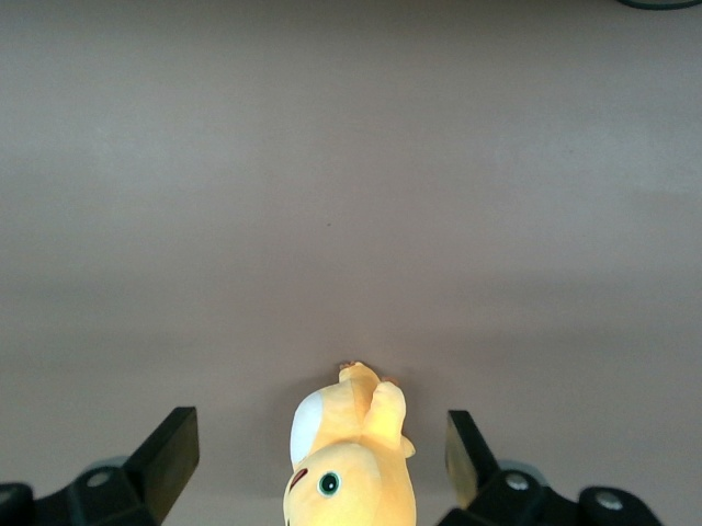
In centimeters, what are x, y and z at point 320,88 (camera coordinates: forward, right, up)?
(52.0, -4.4, 20.5)

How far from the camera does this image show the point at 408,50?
0.514 meters

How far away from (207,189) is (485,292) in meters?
0.367

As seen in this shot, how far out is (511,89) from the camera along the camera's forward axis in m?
0.519

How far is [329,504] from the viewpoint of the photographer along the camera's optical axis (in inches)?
16.13

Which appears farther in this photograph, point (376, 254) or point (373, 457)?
point (376, 254)

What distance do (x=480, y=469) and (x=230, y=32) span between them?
546mm

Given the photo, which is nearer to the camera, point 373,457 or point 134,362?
point 373,457

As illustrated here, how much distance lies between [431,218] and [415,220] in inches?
0.80

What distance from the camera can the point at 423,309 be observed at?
547 mm

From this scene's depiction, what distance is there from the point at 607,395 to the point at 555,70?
0.410m

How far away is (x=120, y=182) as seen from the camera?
0.539 m

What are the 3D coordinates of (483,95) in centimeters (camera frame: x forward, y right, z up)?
(52.0, 14.9, 19.5)

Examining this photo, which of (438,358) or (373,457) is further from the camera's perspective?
(438,358)

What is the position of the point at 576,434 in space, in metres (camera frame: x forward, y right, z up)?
(0.570, 0.284, -0.228)

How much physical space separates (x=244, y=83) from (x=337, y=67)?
0.370ft

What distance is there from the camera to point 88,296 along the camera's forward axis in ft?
1.827

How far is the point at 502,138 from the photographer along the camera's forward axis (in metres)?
0.525

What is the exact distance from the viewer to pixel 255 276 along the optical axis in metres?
0.547

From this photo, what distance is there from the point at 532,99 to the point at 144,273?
20.54 inches

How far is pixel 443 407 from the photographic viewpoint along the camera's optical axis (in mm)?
568
